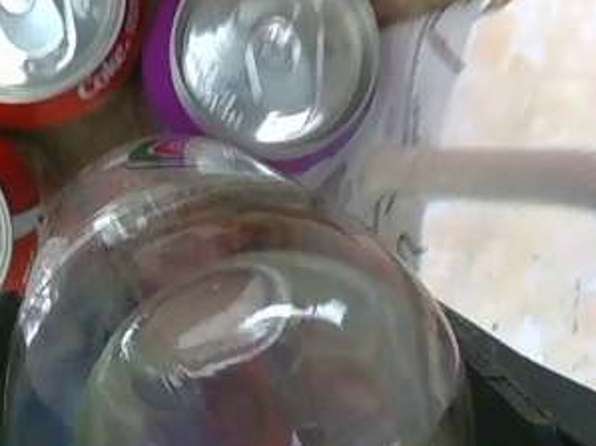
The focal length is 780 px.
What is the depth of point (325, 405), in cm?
8.5
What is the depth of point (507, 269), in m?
0.338
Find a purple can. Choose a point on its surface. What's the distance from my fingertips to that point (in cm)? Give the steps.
Where the fingertips would meet: pixel (217, 299), depth ~ 14.9 cm
Purple can: pixel (262, 46), depth ~ 19.8 cm
Forward = object depth - fingertip depth = 19.8 - 14.9 = 4.9 cm
Right of the fingertips ~ 1.0 cm
Down from the fingertips ~ -5.7 cm
Total distance = sqrt(forward**2 + right**2 + down**2) = sqrt(4.9**2 + 1.0**2 + (-5.7)**2) = 7.6 cm
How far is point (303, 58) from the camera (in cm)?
20.0
